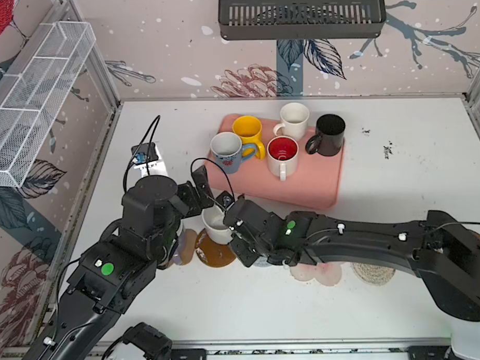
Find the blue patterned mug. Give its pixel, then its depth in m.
(227, 164), 0.984 m
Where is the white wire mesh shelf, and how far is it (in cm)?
(3, 153), 70.9 cm
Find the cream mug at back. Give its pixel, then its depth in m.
(294, 116), 1.097 m
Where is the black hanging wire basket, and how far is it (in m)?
(247, 12), 0.963 m
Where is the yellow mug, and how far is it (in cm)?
(249, 128), 105.9 cm
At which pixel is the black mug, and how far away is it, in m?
(328, 139), 1.043 m
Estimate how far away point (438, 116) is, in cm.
119.0
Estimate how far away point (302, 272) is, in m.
0.875
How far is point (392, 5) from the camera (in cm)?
103.3
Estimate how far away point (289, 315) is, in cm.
81.0
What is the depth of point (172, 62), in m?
1.171
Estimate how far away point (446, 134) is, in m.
1.150
